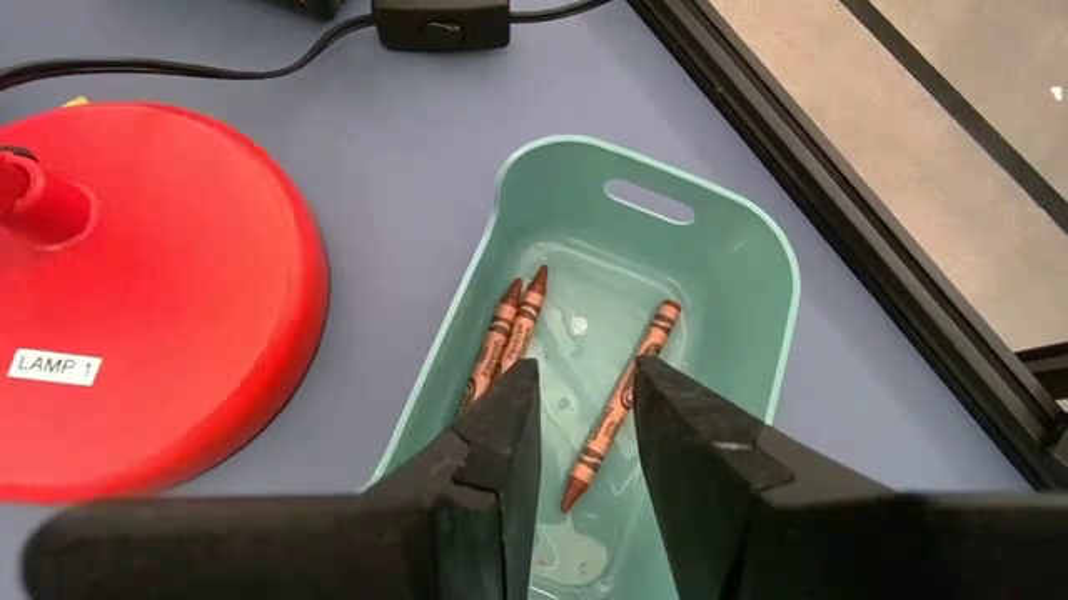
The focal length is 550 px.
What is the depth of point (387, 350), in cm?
21.4
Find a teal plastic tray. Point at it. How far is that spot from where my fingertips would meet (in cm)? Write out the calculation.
Where the fingertips would meet: at (588, 392), depth ≈ 10.9 cm
Teal plastic tray: at (628, 257), depth ≈ 22.5 cm
Forward = object depth − fingertip depth = 22.5 − 10.9 = 11.6 cm
Right of the fingertips ≈ 2.8 cm
Down from the fingertips ≈ -3.6 cm
Total distance = √(forward² + right² + down²) = √(11.6² + 2.8² + (-3.6)²) = 12.5 cm
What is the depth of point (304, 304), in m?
0.194
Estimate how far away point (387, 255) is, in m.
0.226
